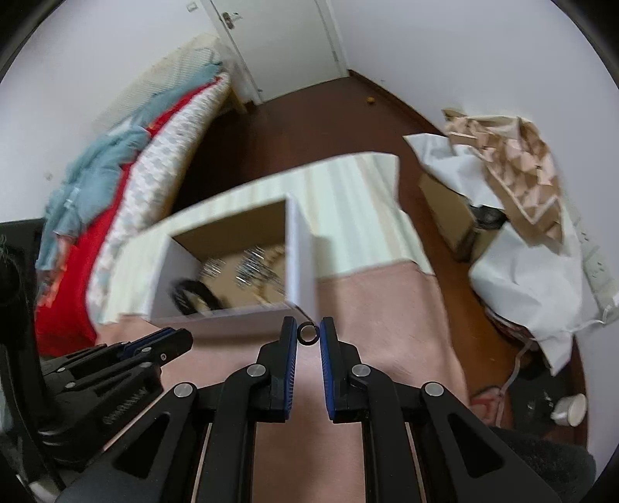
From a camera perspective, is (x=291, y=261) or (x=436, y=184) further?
(x=436, y=184)

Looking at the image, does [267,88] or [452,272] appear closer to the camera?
[452,272]

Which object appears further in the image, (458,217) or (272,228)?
(458,217)

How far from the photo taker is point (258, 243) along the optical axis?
0.302 metres

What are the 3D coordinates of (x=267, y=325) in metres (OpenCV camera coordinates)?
(-0.038, 0.059, 0.219)

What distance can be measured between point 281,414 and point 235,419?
0.016 metres

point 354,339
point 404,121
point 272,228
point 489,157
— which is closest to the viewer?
point 354,339

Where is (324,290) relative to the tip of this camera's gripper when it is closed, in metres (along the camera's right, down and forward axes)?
(0.017, -0.007, 0.124)

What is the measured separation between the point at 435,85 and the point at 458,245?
736mm

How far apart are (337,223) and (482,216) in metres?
0.483

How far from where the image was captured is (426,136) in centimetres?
67.4

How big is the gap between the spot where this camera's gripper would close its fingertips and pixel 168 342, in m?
0.107

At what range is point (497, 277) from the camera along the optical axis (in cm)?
46.3

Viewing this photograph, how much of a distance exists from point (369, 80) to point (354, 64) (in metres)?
0.298

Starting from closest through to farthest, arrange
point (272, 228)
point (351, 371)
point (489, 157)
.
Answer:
point (351, 371) → point (272, 228) → point (489, 157)

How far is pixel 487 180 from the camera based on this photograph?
1.719ft

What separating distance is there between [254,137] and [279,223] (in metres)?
1.502

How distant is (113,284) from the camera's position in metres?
0.396

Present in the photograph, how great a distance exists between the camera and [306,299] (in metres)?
0.209

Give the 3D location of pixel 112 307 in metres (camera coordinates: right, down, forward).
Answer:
(-0.400, 0.091, 0.361)

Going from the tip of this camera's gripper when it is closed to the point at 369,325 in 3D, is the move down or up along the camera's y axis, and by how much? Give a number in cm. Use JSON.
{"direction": "down", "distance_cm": 2.4}

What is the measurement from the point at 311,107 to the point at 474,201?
57.63 inches

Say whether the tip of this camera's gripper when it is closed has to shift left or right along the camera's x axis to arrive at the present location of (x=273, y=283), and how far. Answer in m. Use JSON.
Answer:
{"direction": "left", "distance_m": 0.041}

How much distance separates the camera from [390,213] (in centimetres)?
28.4

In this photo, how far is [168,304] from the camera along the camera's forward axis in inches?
10.02

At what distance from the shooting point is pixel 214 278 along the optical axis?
0.309m

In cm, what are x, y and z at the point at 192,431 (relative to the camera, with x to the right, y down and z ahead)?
(-3.3, 4.8, 4.9)
